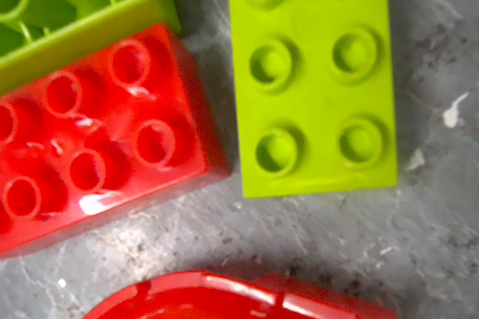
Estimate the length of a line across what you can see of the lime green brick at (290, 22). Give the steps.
Actual size ≈ 3.1 cm
Endpoints: (231, 26), (388, 16)
Size in pixels = sqrt((388 - 231)^2 + (26 - 16)^2) = 157 px
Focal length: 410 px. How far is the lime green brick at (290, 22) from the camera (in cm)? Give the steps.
Distance from the camera = focal length * actual size / size in pixels = 410 * 3.1 / 157 = 8.1 cm
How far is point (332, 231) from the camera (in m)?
0.103
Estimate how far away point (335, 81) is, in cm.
8.2
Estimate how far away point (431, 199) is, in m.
0.099
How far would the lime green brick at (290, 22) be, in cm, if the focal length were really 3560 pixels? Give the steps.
Distance from the camera = focal length * actual size / size in pixels = 3560 * 3.1 / 157 = 70.3 cm
